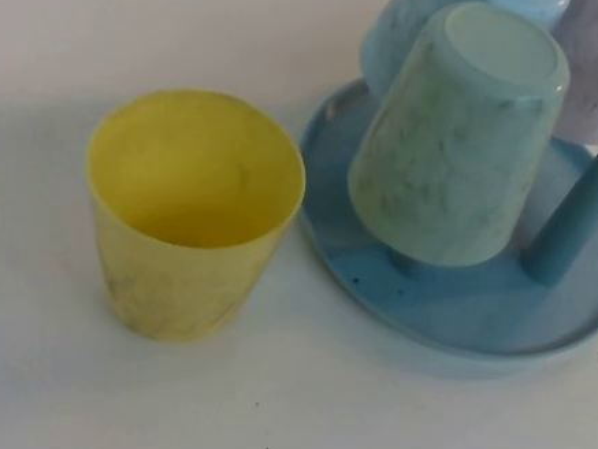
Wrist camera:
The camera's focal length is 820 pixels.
For the yellow tumbler, the width is 8 cm.
